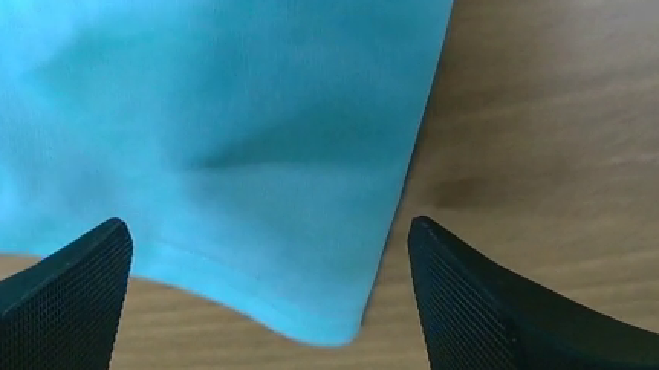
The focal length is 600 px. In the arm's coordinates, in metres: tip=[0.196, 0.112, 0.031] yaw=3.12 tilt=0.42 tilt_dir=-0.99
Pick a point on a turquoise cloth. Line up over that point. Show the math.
Turquoise cloth: pixel (144, 3)
Where the gripper would land: (283, 193)
Offset right in the image: about -0.031 m
Offset up in the image: about 0.052 m
Image right, in the arm's axes = (cos(yaw), sin(yaw)) = (cos(3.12), sin(3.12)) = (-1.000, 0.022)
Image up, in the arm's axes = (-sin(yaw), cos(yaw)) = (-0.022, -1.000)
Move = offset right * image right + offset up * image up = -0.031 * (-1.000, 0.022) + 0.052 * (-0.022, -1.000) = (0.030, -0.053) m
Target = tip + move = (0.196, 0.112) + (0.030, -0.053) = (0.226, 0.059) m
Length of the move = sqrt(0.030^2 + (-0.053)^2) = 0.061 m
Lined up before moving (within 0.02 m)? 0.061 >= 0.02, so no
